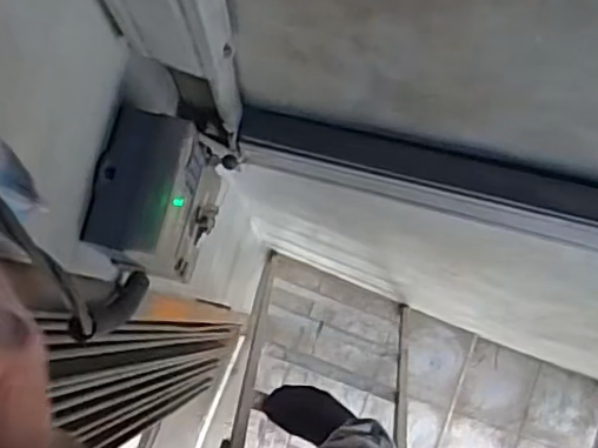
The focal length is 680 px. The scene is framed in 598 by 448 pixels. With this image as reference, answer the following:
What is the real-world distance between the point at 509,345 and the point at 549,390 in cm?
25.1

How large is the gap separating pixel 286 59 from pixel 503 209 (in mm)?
268

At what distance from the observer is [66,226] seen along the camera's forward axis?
0.562 metres

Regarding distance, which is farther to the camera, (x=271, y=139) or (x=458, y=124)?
(x=271, y=139)

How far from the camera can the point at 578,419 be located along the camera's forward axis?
252.5 cm

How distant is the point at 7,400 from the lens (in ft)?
1.166

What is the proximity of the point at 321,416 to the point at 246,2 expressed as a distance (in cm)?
91.0

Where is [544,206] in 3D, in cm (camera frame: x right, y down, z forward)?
(24.2, -1.7, 64.0)

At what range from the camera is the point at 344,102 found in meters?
0.632

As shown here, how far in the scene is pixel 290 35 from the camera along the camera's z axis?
1.746ft

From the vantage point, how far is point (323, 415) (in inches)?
49.31

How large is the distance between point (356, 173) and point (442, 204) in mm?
102

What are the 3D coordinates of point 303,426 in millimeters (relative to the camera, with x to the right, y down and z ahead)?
(11, 379, 1255)

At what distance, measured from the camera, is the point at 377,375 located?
7.570 ft

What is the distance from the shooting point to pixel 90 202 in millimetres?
598

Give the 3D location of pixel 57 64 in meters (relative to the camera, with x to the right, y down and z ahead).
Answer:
(-0.155, -0.104, 0.472)

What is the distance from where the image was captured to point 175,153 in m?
0.601

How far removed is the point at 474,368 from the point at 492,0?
7.752 feet

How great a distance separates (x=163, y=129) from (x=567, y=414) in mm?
2399
